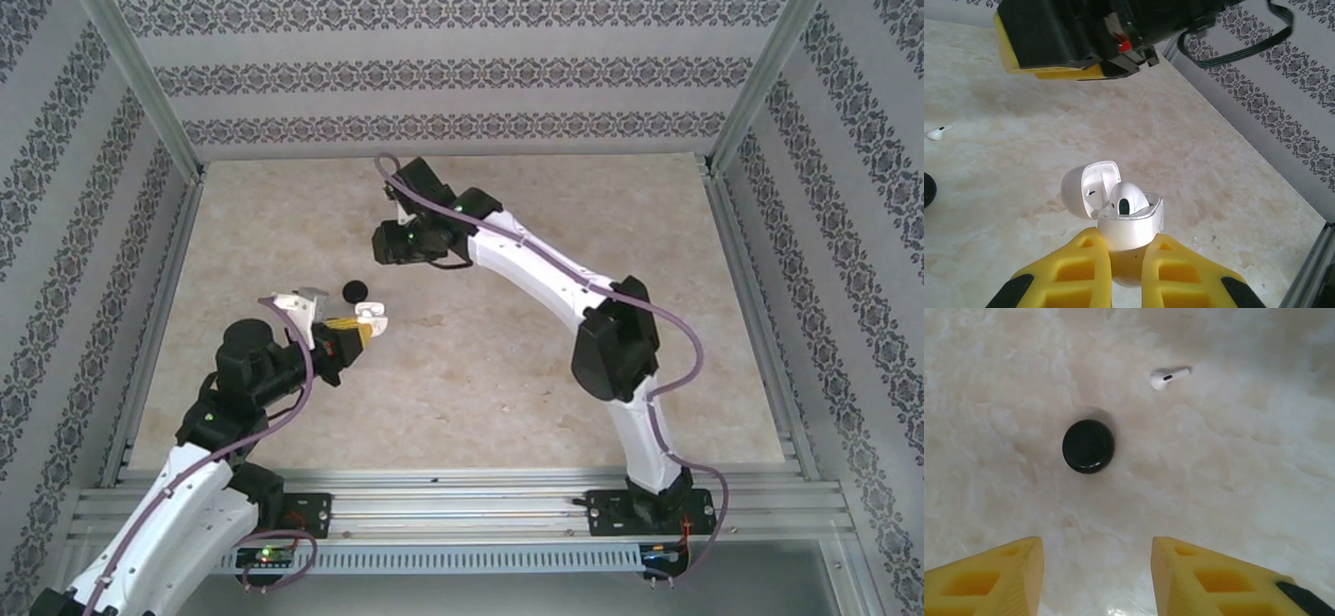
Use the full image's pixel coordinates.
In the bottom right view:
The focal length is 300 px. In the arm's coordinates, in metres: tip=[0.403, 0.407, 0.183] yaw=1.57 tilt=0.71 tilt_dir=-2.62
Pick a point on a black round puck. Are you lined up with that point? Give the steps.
Black round puck: pixel (1089, 446)
Where the gripper would land if lowered straight down: (1175, 507)
Offset right in the picture ~ -0.069 m
Offset up in the picture ~ 0.053 m
Picture right, in the arm's axes = (cos(yaw), sin(yaw)) = (cos(1.57), sin(1.57)) = (0.001, 1.000)
Picture up, in the arm's axes = (-sin(yaw), cos(yaw)) = (-1.000, 0.001)
Move = offset right * picture right + offset up * picture up = -0.069 * (0.001, 1.000) + 0.053 * (-1.000, 0.001) = (-0.053, -0.069) m
Target = tip + move = (0.403, 0.407) + (-0.053, -0.069) = (0.350, 0.338) m
Distance to move = sqrt((-0.053)**2 + (-0.069)**2) = 0.087 m
Lined up (within 0.02 m)? 0.087 >= 0.02, so no
